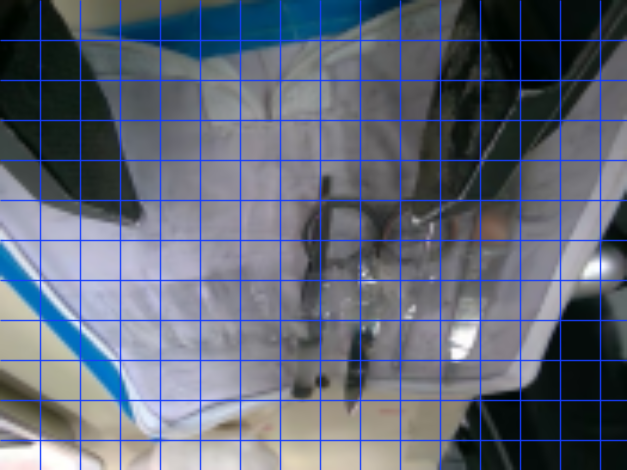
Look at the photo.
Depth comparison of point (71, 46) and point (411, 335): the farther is point (411, 335).
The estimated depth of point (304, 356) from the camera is 14.9 cm.
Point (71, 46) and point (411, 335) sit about 12.8 cm from each other.
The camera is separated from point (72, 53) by 7.2 cm.
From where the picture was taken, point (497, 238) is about 11.1 cm away.
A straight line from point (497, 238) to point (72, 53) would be 11.0 cm long.
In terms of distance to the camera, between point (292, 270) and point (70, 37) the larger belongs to point (292, 270).
